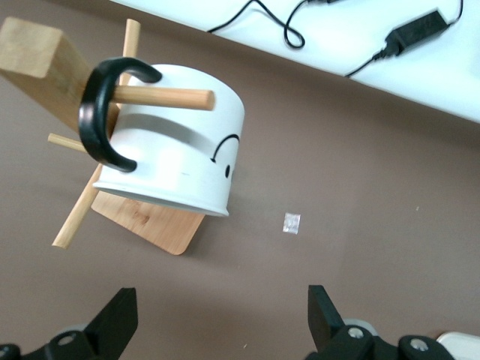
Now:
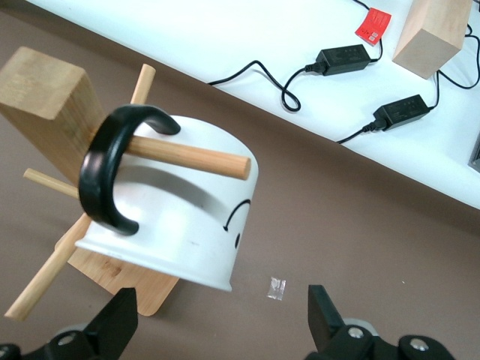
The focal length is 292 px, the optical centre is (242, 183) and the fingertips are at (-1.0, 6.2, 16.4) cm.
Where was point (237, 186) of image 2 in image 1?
[220, 122]
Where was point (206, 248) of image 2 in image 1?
[196, 177]
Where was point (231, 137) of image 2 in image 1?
[211, 78]
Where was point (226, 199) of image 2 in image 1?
[211, 135]
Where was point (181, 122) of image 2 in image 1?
[162, 69]
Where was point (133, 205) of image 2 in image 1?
[131, 148]
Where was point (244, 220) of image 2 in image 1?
[235, 154]
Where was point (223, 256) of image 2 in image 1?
[214, 184]
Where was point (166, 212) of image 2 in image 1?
[160, 150]
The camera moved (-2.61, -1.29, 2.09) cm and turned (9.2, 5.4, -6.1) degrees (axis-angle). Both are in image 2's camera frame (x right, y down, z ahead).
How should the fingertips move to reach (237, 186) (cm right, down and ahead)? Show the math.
Match in image 1: (220, 122)
Lens distortion: small
Corrected for the turn = (220, 122) rotated by (-9.2, -5.4, 6.1) degrees = (197, 166)
Disparity in x = 197 - 237 = -40 px
Pixels from centre = 197 - 242 = -45 px
Depth = (focal length * move right - pixels from centre * move ahead) / disparity = (292 * (-2.61) - (-45) * 2.09) / (-40) = (-762.12 - (-94.05)) / (-40) = -668.07 / (-40) = 16.7 cm
Right of the camera = (x - centre x) * depth / focal length = (237 - 242) * 16.7 / 292 = -0.3 cm
Down from the camera = (y - centre y) * depth / focal length = (186 - 183) * 16.7 / 292 = 0.2 cm
From the fingertips = (right, down, depth) - fingertips = (-0.3, 0.2, 16.7) - (-1.0, 6.2, 16.4) = (0.7, -6.0, 0.3) cm
Between the fingers? no
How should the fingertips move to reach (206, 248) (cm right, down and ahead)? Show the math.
Match in image 1: (196, 177)
Lens distortion: small
Corrected for the turn = (196, 177) rotated by (-9.2, -5.4, 6.1) degrees = (165, 218)
Disparity in x = 165 - 206 = -41 px
Pixels from centre = 165 - 242 = -77 px
Depth = (focal length * move right - pixels from centre * move ahead) / disparity = (292 * (-2.61) - (-77) * 2.09) / (-41) = (-762.12 - (-160.93)) / (-41) = -601.19 / (-41) = 14.7 cm
Right of the camera = (x - centre x) * depth / focal length = (206 - 242) * 14.7 / 292 = -1.8 cm
Down from the camera = (y - centre y) * depth / focal length = (248 - 183) * 14.7 / 292 = 3.3 cm
From the fingertips = (right, down, depth) - fingertips = (-1.8, 3.3, 14.7) - (-1.0, 6.2, 16.4) = (-0.8, -2.9, -1.7) cm
Between the fingers? no
